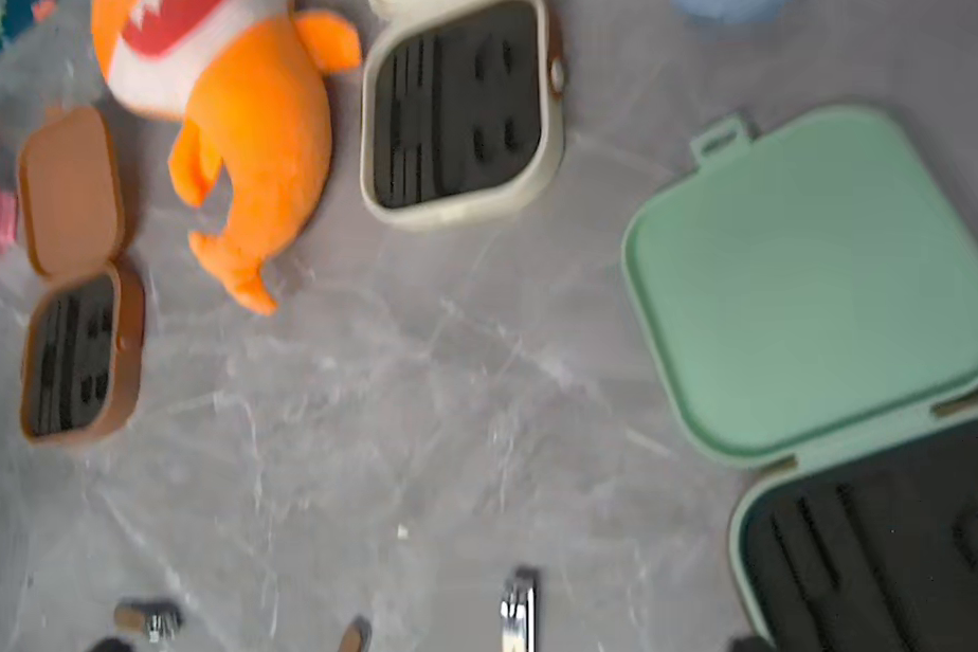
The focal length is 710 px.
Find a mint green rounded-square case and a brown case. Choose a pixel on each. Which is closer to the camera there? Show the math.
Mint green rounded-square case: pixel (818, 294), depth ≈ 25.0 cm
Brown case: pixel (85, 338), depth ≈ 48.0 cm
Depths: 25.0 < 48.0
Closer to the camera: mint green rounded-square case
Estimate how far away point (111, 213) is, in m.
0.468
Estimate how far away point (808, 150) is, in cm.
26.1
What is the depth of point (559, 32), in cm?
32.6
